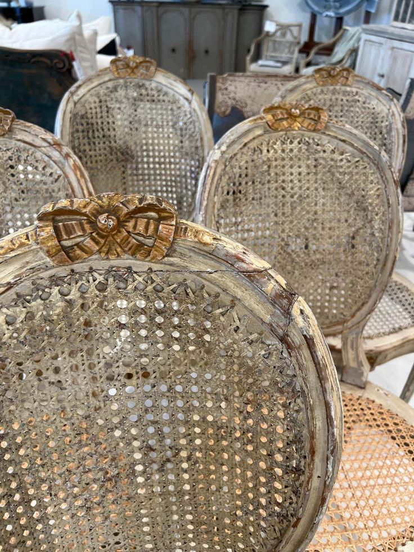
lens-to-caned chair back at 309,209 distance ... 1.30 meters.
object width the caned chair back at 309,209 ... 0.47 meters.
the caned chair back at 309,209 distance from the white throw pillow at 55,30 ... 2.27 meters.
